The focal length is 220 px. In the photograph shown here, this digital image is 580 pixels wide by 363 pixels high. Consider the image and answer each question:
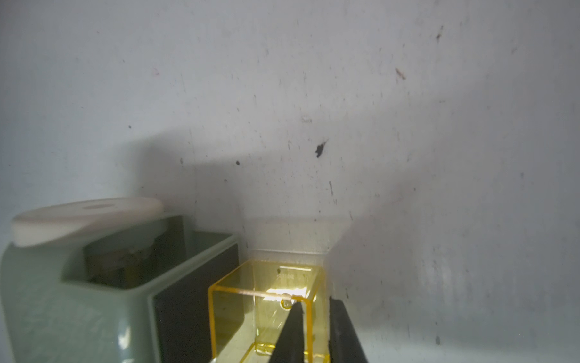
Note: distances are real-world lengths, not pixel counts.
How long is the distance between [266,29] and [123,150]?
105mm

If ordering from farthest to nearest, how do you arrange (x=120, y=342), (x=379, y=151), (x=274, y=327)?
(x=274, y=327) > (x=379, y=151) > (x=120, y=342)

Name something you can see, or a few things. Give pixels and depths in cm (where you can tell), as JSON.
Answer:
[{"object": "sage-green plastic pencil sharpener", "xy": [79, 303], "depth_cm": 7.5}, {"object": "see-through yellow tray", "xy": [266, 308]}]

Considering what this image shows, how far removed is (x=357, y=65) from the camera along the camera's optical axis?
0.091 metres

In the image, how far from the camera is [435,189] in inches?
3.45

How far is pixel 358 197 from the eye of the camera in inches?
3.80

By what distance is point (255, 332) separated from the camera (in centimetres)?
12.0

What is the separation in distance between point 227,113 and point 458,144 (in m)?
0.103

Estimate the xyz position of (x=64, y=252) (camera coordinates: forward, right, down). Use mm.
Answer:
(82, -83, 25)

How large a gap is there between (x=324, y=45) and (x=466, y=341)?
0.444 feet

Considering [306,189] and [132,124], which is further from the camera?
[132,124]

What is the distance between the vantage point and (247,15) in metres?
0.102

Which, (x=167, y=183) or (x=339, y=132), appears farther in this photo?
(x=167, y=183)

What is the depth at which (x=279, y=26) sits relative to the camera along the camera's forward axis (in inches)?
3.89

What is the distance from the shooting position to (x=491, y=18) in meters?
0.077

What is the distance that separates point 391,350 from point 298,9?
0.152m

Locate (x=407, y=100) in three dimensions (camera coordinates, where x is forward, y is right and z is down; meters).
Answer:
(0.087, 0.049, -0.031)

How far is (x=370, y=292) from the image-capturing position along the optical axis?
0.325ft
